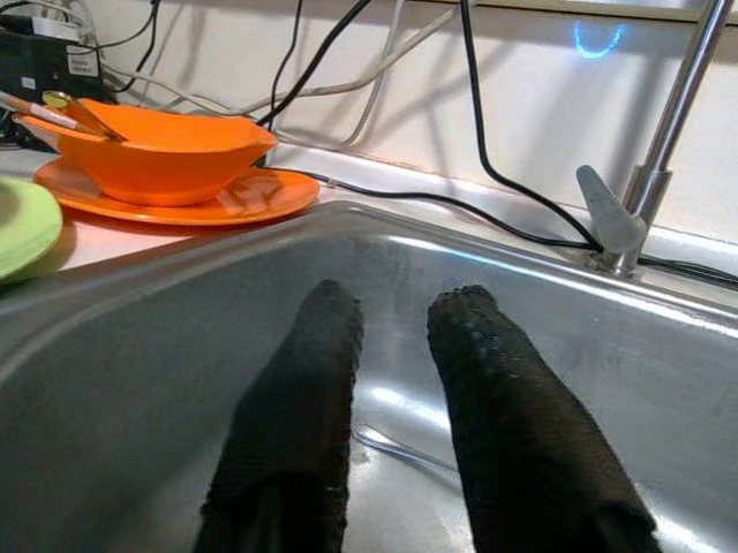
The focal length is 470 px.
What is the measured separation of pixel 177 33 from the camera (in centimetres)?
61.5

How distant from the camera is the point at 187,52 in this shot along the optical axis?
614 mm

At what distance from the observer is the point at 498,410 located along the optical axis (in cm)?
6.6

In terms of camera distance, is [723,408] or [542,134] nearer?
[723,408]

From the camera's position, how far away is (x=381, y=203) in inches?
19.78

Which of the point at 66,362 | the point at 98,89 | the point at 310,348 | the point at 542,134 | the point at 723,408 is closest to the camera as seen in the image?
the point at 310,348

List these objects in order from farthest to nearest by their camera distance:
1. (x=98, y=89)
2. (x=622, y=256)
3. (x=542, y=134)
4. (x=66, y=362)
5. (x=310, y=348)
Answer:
(x=98, y=89) > (x=542, y=134) > (x=622, y=256) > (x=66, y=362) > (x=310, y=348)

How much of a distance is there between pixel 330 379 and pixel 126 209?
317 mm

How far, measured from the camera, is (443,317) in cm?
9.1

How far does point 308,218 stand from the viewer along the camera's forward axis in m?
0.414

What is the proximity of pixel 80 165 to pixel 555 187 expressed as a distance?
0.412m

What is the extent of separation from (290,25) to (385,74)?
0.435 feet

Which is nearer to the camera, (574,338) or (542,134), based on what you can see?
(574,338)

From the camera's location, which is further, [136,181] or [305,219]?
[305,219]

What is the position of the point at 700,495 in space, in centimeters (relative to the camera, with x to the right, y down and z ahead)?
(25.1, 16.9, 34.7)

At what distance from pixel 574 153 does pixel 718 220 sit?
134mm

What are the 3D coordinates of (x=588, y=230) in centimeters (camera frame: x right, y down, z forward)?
(20.5, -3.8, 42.6)

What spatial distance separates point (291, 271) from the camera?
1.210ft

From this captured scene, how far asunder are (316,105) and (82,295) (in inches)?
14.91

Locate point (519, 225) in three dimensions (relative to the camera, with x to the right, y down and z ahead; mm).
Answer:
(151, -47, 460)

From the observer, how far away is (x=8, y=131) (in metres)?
0.500

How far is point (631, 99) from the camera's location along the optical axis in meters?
0.401

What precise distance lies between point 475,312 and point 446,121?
1.431ft
